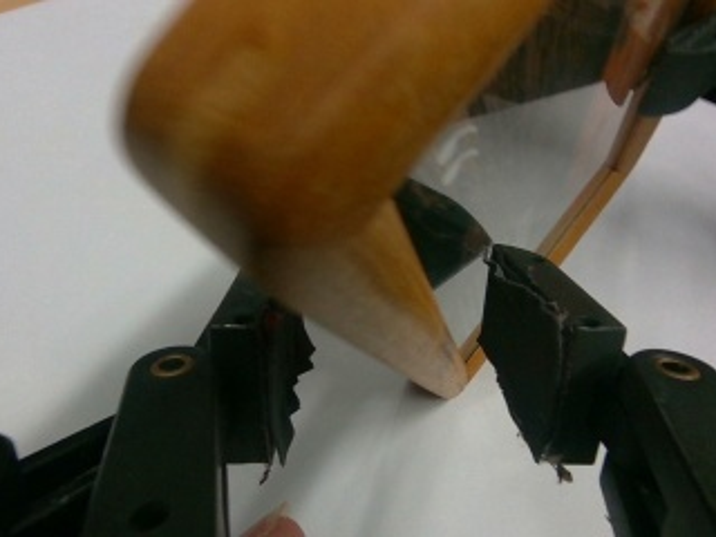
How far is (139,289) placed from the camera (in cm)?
19.0

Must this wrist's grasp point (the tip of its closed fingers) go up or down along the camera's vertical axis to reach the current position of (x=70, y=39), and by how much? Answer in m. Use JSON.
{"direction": "up", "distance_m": 0.149}

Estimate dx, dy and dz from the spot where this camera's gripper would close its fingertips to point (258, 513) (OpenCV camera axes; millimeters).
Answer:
(-38, 68, 34)

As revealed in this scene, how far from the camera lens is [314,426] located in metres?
0.17

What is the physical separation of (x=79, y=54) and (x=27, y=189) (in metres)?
0.12

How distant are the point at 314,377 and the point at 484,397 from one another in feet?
0.22

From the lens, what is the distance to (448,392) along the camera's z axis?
17.6 cm

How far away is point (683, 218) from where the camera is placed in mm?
300

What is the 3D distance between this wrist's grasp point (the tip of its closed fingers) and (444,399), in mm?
87

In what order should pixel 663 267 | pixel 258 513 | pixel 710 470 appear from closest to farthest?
pixel 710 470 → pixel 258 513 → pixel 663 267

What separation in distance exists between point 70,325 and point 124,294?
2.2 cm

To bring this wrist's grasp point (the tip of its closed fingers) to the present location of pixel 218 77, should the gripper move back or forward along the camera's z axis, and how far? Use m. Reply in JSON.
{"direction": "back", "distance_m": 0.071}

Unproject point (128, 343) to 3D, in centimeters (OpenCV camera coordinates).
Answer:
(-8.4, 2.7, 17.5)

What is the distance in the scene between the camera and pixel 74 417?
15.5 cm

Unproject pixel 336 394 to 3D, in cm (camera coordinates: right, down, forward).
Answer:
(-0.8, 4.7, 17.9)

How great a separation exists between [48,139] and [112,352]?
5.09 inches

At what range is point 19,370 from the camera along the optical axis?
0.16m

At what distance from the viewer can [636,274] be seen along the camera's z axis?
0.26 meters

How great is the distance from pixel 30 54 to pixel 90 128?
3.18 inches

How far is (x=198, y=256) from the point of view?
0.678ft

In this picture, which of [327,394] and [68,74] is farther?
[68,74]

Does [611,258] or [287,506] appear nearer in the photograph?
[287,506]

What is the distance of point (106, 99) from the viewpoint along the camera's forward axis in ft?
0.86

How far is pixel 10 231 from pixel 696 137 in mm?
450

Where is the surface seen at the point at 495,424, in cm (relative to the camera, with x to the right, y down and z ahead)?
(5.2, 5.9, 18.3)

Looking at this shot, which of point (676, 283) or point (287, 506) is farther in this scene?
point (676, 283)

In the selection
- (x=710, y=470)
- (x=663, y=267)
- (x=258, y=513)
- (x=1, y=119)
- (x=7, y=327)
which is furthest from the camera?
(x=663, y=267)
